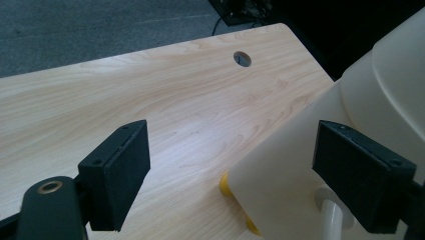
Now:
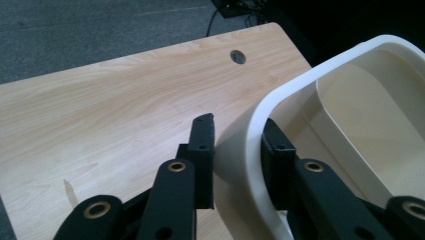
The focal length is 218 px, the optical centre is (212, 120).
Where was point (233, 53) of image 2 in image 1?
[236, 55]
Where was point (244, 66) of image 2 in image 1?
[249, 69]
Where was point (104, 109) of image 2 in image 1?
[82, 117]
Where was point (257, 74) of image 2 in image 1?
[264, 78]
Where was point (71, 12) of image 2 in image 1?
[70, 20]
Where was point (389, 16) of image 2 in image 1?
[405, 18]
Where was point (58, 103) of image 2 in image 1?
[24, 110]
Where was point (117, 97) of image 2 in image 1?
[99, 103]
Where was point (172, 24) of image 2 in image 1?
[174, 32]
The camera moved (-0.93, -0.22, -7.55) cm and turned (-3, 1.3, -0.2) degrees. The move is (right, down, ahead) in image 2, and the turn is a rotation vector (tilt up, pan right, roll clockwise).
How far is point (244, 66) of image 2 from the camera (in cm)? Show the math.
In image 1: (249, 69)
Lens distortion: small
With the camera's turn undone = (249, 69) rotated by (3, -1.3, 0.2) degrees = (245, 57)
Shift in y = 57 - 66 = -9 px, too small to triangulate
Estimated depth ≈ 59.7 cm
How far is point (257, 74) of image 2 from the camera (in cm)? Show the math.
In image 1: (264, 78)
Lens distortion: small
With the camera's turn undone = (264, 78) rotated by (3, -1.3, 0.2) degrees = (260, 66)
Shift in y = 66 - 74 = -8 px, too small to triangulate
Estimated depth ≈ 60.4 cm
